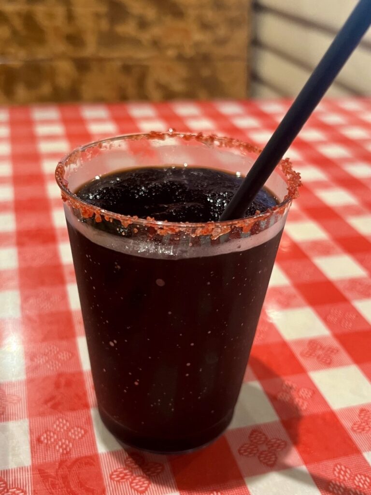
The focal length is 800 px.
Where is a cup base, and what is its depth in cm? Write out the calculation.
Pixel: (164, 442)
Edges: (108, 430), (218, 437)
Span in the image = √((218 - 108)² + (437 - 430)²) = 110 px
Physical span ≈ 4.8 cm
Depth = focal length · physical span / span in the image = 800 · 4.8 / 110 = 34.9 cm
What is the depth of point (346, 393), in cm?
38.4
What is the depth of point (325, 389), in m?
0.386
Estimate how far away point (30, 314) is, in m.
0.426
